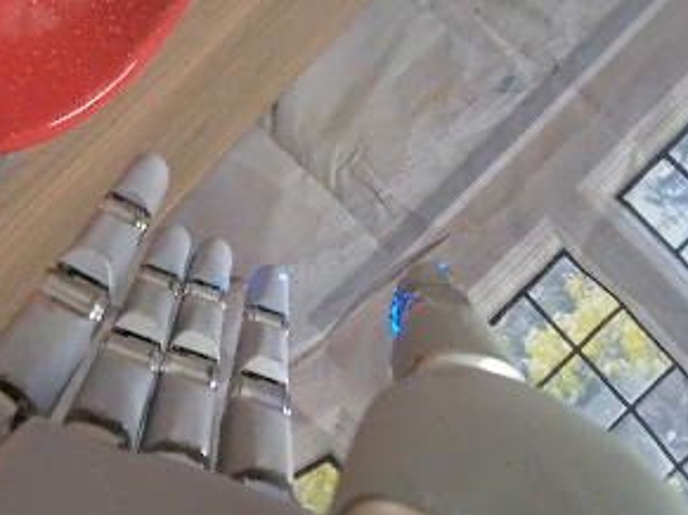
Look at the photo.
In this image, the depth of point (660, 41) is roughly 614 mm.
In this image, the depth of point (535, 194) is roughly 568 mm.
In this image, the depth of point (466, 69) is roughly 593 mm.
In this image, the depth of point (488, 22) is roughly 607 mm.
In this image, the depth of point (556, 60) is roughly 601 mm.
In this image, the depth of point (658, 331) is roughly 558 mm.
